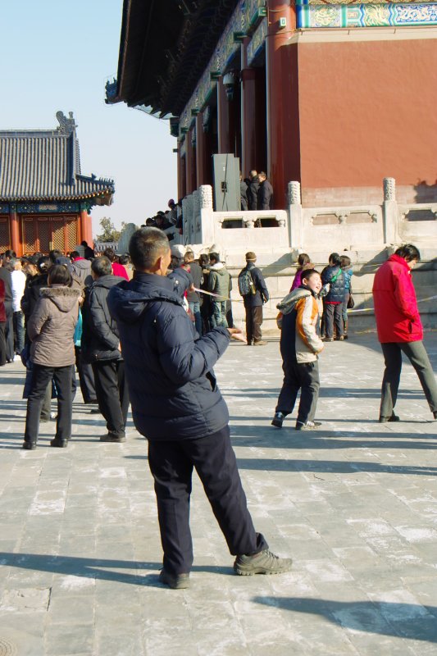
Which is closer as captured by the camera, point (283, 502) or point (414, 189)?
point (283, 502)

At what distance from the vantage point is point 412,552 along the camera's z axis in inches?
184

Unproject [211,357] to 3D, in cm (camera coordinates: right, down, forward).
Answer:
(-3, 14, 413)

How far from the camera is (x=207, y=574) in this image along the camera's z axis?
14.6 ft

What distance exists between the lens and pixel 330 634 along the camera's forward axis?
3680 millimetres

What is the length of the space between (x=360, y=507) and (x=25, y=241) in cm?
3515

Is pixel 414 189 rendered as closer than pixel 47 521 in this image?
No

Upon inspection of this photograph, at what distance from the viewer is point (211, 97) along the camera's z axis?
28000 mm

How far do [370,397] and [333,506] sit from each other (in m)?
4.10

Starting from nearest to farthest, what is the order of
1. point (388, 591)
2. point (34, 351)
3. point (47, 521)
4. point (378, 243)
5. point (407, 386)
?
point (388, 591)
point (47, 521)
point (34, 351)
point (407, 386)
point (378, 243)

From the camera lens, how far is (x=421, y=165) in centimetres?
1930

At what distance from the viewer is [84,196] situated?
38562 mm

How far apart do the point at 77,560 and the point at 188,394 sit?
1236 millimetres

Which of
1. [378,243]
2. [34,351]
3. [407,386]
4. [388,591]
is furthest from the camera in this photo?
[378,243]

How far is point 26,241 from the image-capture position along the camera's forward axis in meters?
39.1

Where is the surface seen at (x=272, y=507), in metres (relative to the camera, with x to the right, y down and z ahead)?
(0.33, 1.11, 5.59)

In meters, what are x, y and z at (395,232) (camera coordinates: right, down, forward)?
(3.30, -1.78, 16.88)

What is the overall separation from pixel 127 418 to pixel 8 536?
12.5ft

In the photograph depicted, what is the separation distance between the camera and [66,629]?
3.79m

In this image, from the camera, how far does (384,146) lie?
19.2 meters

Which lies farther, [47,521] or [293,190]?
[293,190]

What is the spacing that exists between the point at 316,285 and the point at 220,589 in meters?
4.04

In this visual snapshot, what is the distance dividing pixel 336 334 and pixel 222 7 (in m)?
11.4
